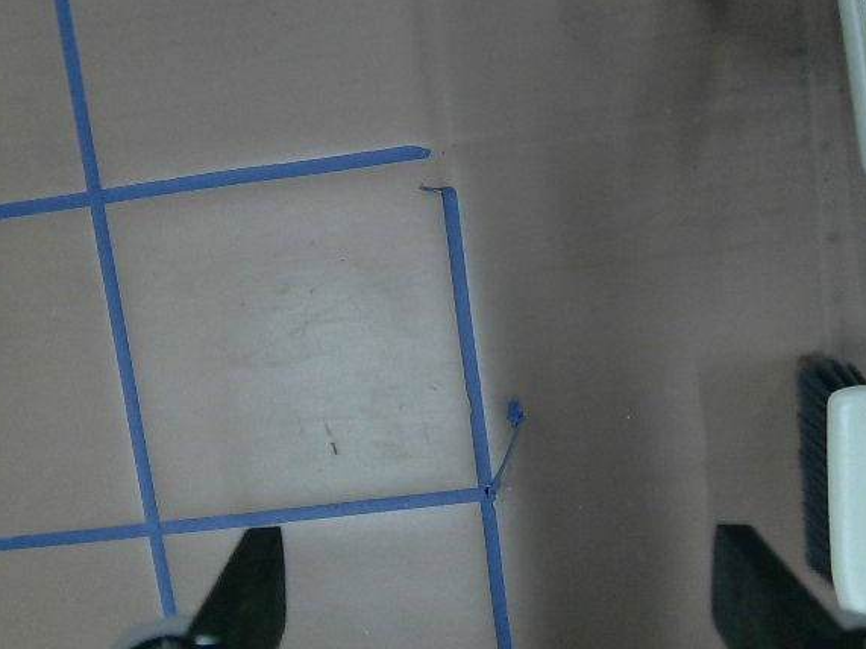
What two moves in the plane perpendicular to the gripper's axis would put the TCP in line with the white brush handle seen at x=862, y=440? right by 9.1 inches / down by 2.5 inches
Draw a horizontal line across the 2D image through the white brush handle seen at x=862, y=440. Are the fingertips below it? yes
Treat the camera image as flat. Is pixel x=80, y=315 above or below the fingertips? above
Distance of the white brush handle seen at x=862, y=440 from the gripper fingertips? 13.8 inches
